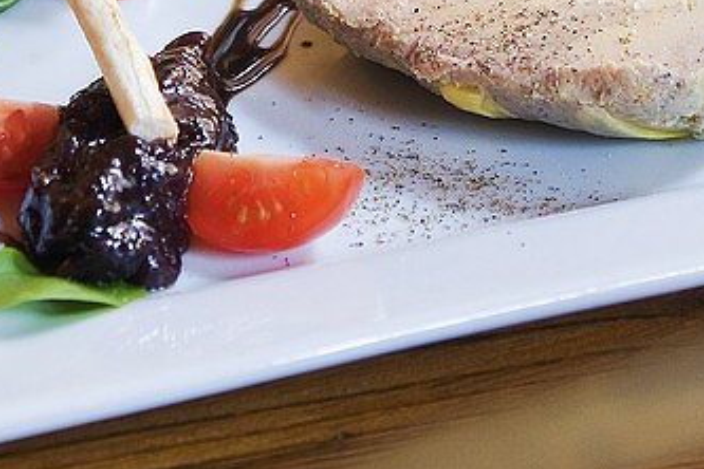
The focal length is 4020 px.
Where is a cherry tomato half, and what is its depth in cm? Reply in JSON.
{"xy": [267, 199], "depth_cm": 63.9}
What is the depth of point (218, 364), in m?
0.602
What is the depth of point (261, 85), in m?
0.690
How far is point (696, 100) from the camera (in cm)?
65.8
